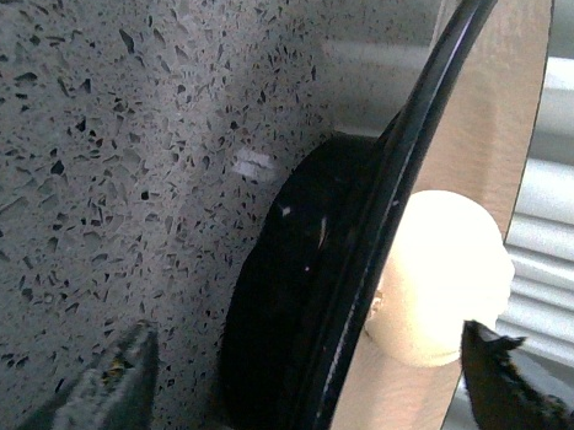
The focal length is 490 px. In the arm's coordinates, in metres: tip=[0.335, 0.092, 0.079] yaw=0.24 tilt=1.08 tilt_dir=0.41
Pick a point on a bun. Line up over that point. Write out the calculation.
Bun: pixel (439, 281)
Going straight down, the gripper lands at: (183, 299)
Gap right in the image ≈ 0.055 m
Gap up in the image ≈ -0.008 m (measured parallel to the ground, though from here the point appears above the landing spot)
Image right, in the arm's axes = (cos(yaw), sin(yaw)) = (cos(0.24), sin(0.24)) = (0.971, 0.238)
Image up, in the arm's axes = (-sin(yaw), cos(yaw)) = (-0.238, 0.971)
Move = gap right × image right + gap up × image up = 0.055 × (0.971, 0.238) + (-0.008) × (-0.238, 0.971) = (0.055, 0.005) m
New position = tip + move = (0.335, 0.092) + (0.055, 0.005) = (0.390, 0.097) m
Length of the move = √(0.055² + 0.005²) = 0.055 m
Lined up to begin with (within 0.02 m)? 0.055 ≥ 0.02, so no
